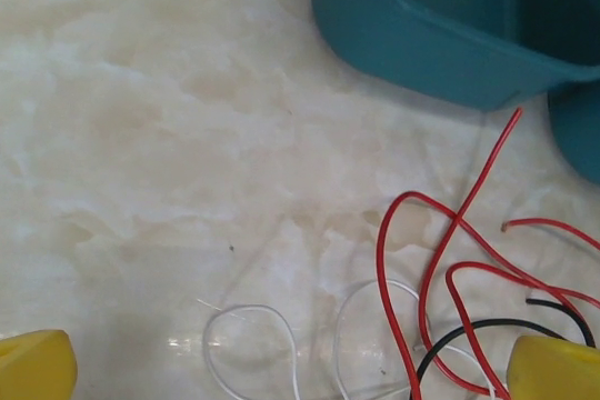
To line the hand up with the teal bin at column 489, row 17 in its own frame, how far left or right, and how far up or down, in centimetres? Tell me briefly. Move 12.8 centimetres to the right and 5.3 centimetres up.
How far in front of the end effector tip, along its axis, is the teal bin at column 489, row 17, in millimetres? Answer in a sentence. Along the gripper's pointing direction, the teal bin at column 489, row 17 lies ahead of the fingertips by 234 millimetres.
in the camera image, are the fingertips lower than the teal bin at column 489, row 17 Yes.
